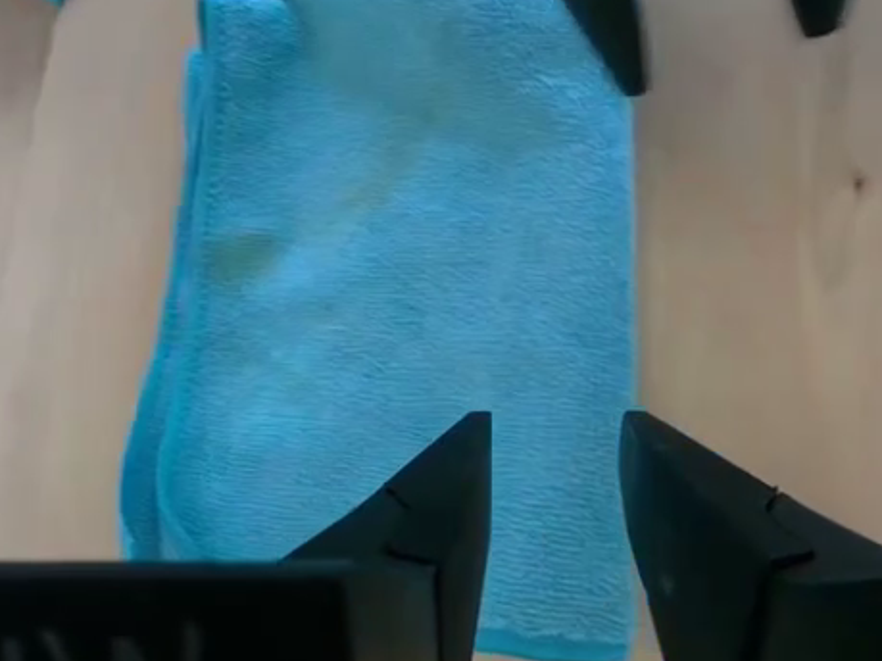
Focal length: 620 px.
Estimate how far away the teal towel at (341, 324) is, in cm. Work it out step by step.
Real size: about 14.7 cm
Edge pixels: (161, 323), (630, 327)
Size in the image = sqrt((630 - 161)^2 + (327 - 323)^2) = 469 px
Depth = focal length * real size / size in the image = 620 * 14.7 / 469 = 19.4 cm
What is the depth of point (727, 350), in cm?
16.8
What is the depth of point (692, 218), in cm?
17.8
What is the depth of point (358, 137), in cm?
20.9
